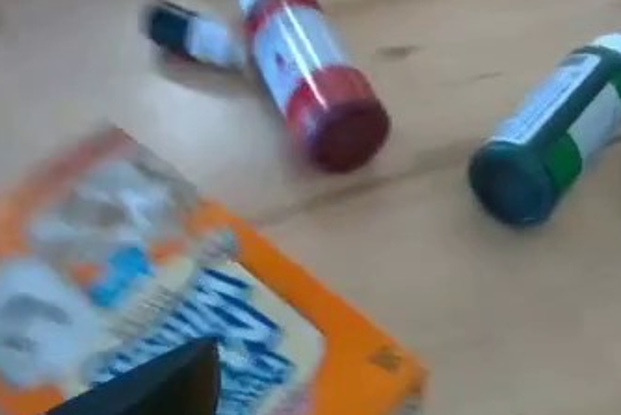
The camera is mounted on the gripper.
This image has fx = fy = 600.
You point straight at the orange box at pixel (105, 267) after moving 81 mm left and 2 mm up.
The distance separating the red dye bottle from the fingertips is 132 mm.
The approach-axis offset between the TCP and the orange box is 46 mm.
